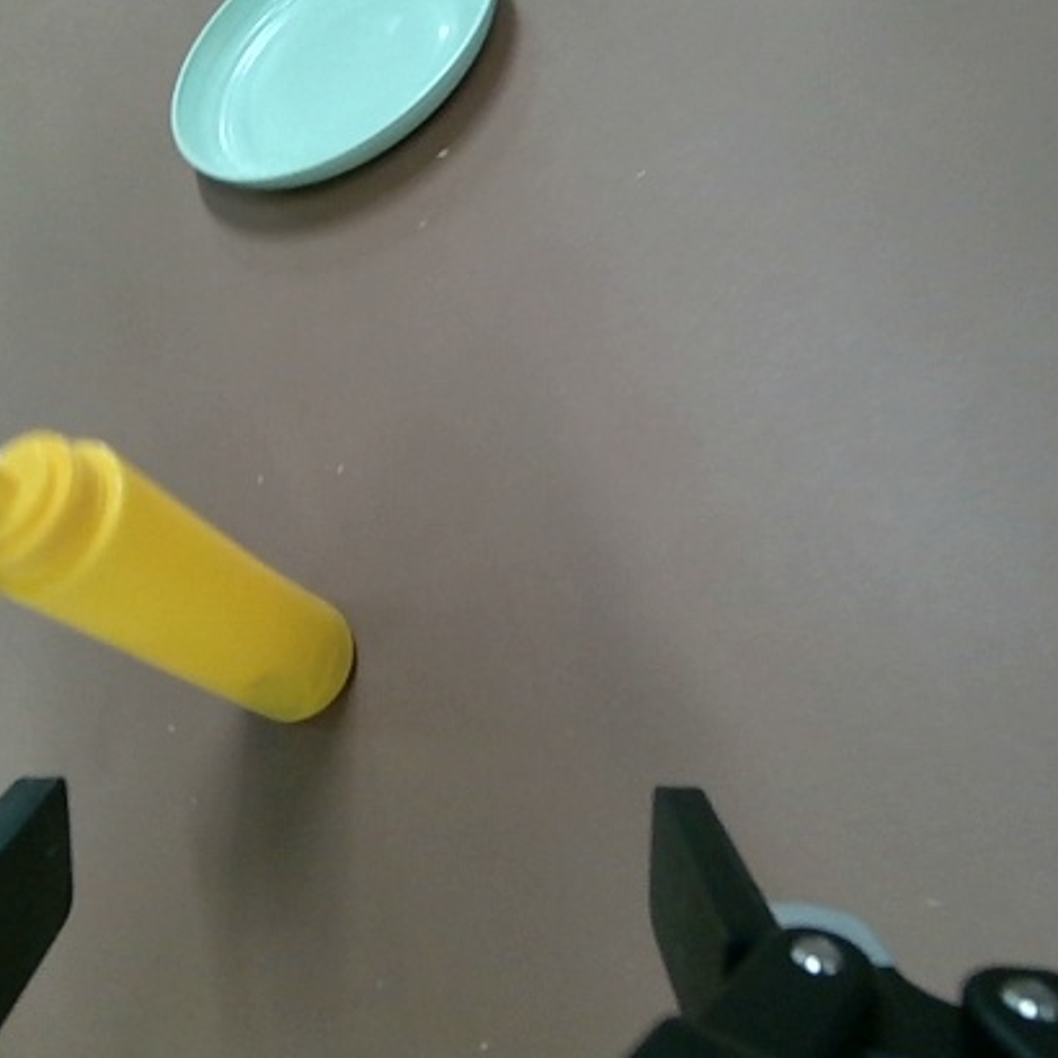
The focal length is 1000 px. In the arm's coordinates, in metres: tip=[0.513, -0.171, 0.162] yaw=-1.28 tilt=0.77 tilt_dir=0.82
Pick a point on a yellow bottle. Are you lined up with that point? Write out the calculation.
Yellow bottle: pixel (70, 530)
Spot straight below the gripper: (638, 895)
Gap right in the image ≈ -0.102 m
Gap up in the image ≈ 0.082 m
Image right, in the arm's axes = (cos(yaw), sin(yaw)) = (cos(-1.28), sin(-1.28)) = (0.287, -0.958)
Image up, in the arm's axes = (-sin(yaw), cos(yaw)) = (0.958, 0.287)
Move = gap right · image right + gap up · image up = -0.102 · (0.287, -0.958) + 0.082 · (0.958, 0.287) = (0.049, 0.121) m
New position = tip + move = (0.513, -0.171) + (0.049, 0.121) = (0.562, -0.050) m
Length of the move = √(0.049² + 0.121²) = 0.131 m
Lined up (within 0.02 m)? 0.131 ≥ 0.02, so no
